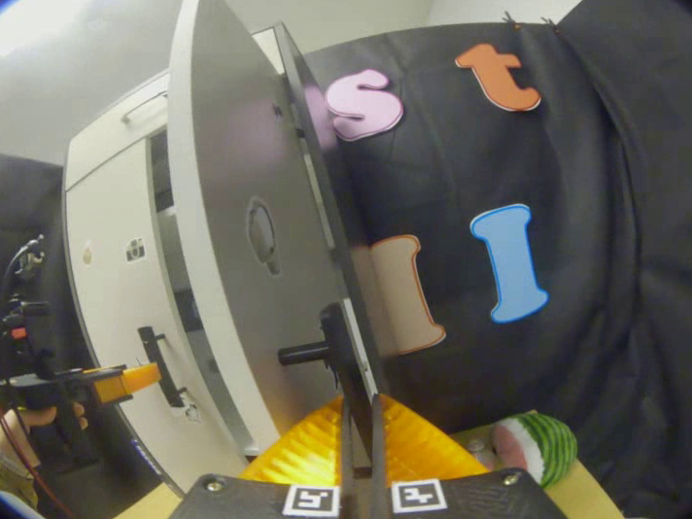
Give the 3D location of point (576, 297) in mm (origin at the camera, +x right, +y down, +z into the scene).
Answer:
(591, 107, 640)

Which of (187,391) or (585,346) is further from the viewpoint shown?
(585,346)

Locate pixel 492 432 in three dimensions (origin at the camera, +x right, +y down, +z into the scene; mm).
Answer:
(385, 516, 645)

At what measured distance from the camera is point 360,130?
74.9 cm

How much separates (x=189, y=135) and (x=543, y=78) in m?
0.907

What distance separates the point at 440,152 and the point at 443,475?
0.762 m

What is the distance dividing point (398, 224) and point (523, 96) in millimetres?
529

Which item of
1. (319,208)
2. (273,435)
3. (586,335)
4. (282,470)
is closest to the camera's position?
(282,470)

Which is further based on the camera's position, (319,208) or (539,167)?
(539,167)

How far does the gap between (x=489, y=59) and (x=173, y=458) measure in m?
1.319

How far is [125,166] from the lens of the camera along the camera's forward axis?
0.426m

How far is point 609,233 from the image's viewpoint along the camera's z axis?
1.907ft

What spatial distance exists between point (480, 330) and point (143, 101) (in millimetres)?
953

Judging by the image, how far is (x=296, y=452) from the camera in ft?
0.294

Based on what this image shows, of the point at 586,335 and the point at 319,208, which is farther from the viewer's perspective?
the point at 586,335

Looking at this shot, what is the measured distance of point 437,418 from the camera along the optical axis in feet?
2.484

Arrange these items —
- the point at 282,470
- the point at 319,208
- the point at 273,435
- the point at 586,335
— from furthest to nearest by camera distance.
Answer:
the point at 586,335, the point at 319,208, the point at 273,435, the point at 282,470

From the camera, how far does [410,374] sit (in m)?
0.766

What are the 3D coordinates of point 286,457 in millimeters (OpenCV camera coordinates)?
(-21, 77, 86)

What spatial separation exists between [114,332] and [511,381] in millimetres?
938

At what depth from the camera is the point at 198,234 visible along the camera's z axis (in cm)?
11.6

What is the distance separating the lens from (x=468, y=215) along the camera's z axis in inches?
27.59

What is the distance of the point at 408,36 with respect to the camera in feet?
2.279
